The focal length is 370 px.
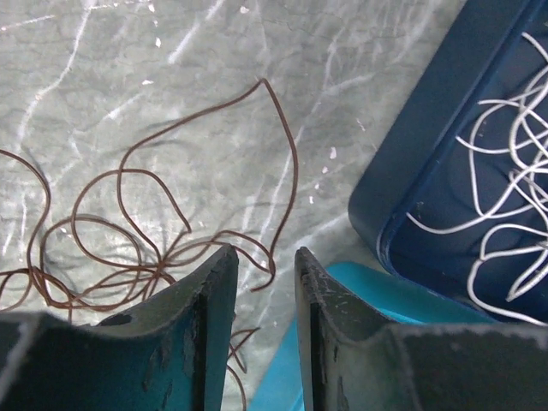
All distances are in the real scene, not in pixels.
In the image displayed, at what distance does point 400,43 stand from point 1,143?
0.221m

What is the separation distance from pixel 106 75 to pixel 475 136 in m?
0.208

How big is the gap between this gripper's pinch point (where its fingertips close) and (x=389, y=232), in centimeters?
6.1

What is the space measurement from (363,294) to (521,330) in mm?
179

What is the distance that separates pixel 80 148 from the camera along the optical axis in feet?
0.666

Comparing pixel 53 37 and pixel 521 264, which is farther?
pixel 521 264

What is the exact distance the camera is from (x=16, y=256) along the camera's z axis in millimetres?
220

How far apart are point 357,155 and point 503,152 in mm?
82

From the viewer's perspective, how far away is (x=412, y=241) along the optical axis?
0.772 ft

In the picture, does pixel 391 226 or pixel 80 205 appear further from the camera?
pixel 80 205

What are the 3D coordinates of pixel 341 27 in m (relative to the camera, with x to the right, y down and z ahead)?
(0.035, -0.094, 0.194)

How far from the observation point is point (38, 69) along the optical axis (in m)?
0.189

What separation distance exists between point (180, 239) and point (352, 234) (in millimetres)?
107

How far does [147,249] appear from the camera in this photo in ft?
0.740

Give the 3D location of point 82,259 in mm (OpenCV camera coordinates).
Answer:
(-116, 32, 224)

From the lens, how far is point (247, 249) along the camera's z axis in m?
0.231

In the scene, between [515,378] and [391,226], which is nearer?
[515,378]

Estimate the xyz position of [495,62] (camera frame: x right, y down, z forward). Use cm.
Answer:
(9.2, -5.9, 15.1)

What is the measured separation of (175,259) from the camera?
0.751ft

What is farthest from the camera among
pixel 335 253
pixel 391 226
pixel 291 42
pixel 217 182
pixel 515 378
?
pixel 335 253

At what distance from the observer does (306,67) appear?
19.9 centimetres

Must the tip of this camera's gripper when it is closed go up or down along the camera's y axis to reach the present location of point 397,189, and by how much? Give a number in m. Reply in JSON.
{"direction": "up", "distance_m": 0.026}

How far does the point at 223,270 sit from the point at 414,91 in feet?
0.509

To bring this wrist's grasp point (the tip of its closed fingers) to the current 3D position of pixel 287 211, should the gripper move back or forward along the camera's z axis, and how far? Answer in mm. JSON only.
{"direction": "forward", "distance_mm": 76}

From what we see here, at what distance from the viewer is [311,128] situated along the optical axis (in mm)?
210

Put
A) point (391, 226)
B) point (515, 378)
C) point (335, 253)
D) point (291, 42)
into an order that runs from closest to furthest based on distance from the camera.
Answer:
point (515, 378) < point (391, 226) < point (291, 42) < point (335, 253)

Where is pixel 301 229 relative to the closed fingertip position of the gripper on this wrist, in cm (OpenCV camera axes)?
(2.1, -0.4, 8.0)
